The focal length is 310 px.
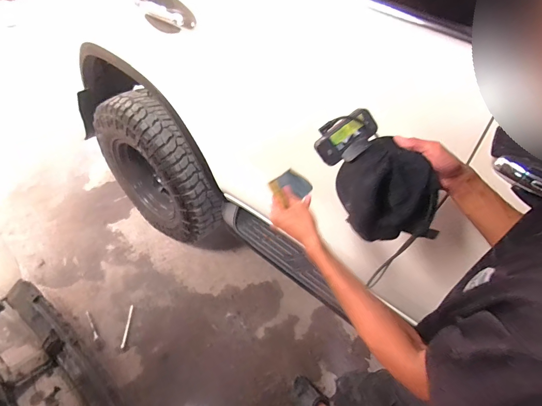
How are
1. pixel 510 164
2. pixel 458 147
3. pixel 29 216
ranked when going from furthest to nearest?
pixel 29 216 → pixel 458 147 → pixel 510 164

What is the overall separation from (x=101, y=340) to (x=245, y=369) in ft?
2.09

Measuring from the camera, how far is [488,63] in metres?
0.41

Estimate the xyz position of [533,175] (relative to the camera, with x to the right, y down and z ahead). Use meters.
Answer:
(0.444, -0.047, 0.522)

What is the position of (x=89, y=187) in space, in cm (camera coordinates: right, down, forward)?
(-115.7, -9.7, 197.2)

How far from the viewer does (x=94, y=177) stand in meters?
2.07

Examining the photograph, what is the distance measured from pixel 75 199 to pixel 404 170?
6.613ft

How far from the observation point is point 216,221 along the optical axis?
1.38m

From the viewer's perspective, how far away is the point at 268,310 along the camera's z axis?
1516 mm

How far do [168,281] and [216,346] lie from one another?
40.2cm

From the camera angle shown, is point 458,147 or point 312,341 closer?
point 458,147

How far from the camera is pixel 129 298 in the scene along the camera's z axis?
1.47 meters

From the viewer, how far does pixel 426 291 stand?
2.806 ft

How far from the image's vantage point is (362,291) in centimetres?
49.9

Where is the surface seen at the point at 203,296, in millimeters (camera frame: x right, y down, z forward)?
(-327, 452, 1496)

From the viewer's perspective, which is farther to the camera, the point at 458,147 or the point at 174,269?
the point at 174,269

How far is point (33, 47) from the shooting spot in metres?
1.94

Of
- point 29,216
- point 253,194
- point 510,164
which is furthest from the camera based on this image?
point 29,216

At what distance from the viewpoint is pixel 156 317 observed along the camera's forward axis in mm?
1454

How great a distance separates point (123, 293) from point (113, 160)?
0.67 meters

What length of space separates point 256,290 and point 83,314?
0.80 m

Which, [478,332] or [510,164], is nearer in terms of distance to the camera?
[478,332]

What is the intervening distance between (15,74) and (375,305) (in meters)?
2.51
